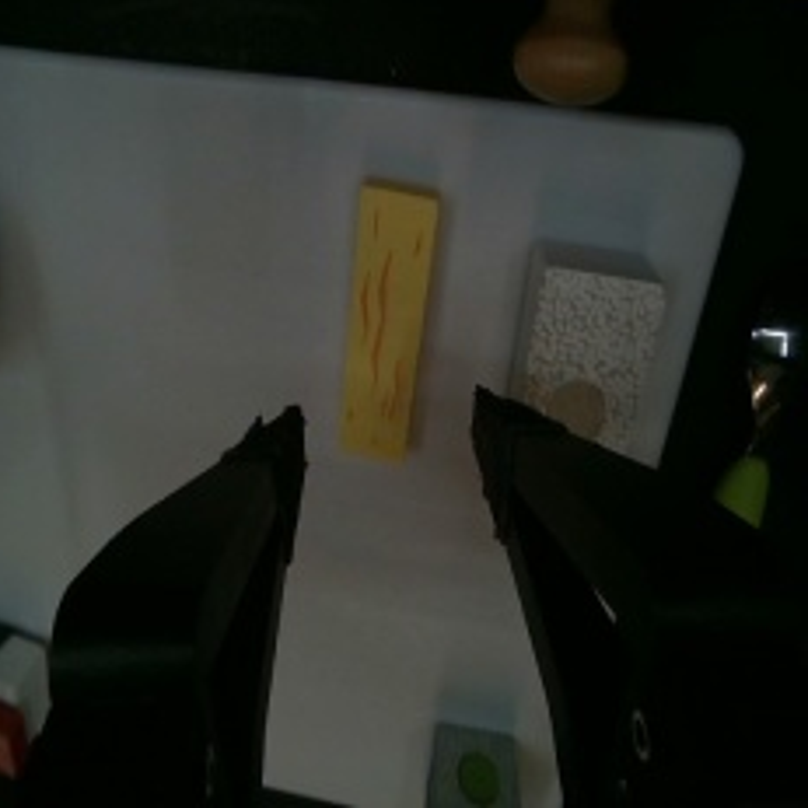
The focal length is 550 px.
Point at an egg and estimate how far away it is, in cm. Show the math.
Position in the image: (393, 320)
Edges: (353, 318), (426, 325)
Size in the image = √((426 − 353)² + (325 − 318)²) = 73 px
Actual size ≈ 2.6 cm
Depth = focal length × actual size ÷ size in the image = 550 × 2.6 ÷ 73 = 19.6 cm
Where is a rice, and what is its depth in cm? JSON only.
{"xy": [589, 327], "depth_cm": 17.0}
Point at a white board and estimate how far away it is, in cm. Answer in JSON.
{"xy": [159, 229], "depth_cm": 20.7}
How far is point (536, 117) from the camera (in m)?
0.172
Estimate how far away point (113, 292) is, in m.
0.219
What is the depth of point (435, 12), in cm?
17.0
